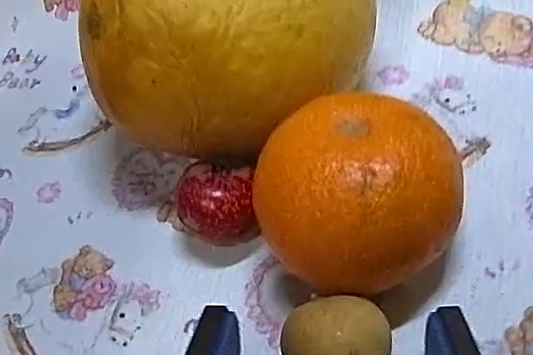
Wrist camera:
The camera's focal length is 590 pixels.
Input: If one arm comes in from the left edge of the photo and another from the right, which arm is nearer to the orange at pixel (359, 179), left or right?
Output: Right
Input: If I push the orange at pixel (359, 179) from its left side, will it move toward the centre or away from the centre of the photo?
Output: Away from the centre
